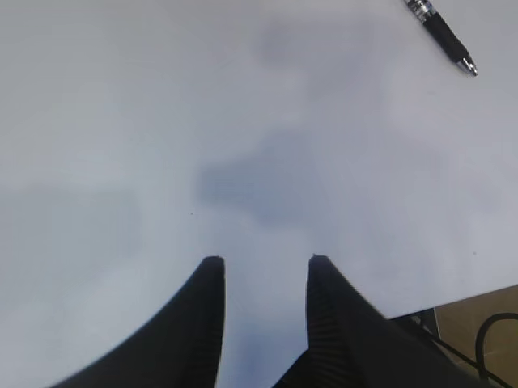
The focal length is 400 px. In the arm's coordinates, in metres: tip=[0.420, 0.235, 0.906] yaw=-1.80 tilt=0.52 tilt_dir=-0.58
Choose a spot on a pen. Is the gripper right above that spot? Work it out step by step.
Pen: at (435, 28)
Spot straight below the gripper: (224, 256)
Error right in the picture: about 0.148 m
Error up in the picture: about 0.159 m
Picture right, in the arm's axes = (cos(yaw), sin(yaw)) = (cos(-1.80), sin(-1.80)) = (-0.227, -0.974)
Picture up, in the arm's axes = (-sin(yaw), cos(yaw)) = (0.974, -0.227)
Move = error right * picture right + error up * picture up = 0.148 * (-0.227, -0.974) + 0.159 * (0.974, -0.227) = (0.121, -0.180) m
Target = tip + move = (0.420, 0.235) + (0.121, -0.180) = (0.541, 0.055) m
Distance to move = sqrt(0.121^2 + (-0.180)^2) = 0.217 m
Lined up (within 0.02 m)? 0.217 >= 0.02, so no
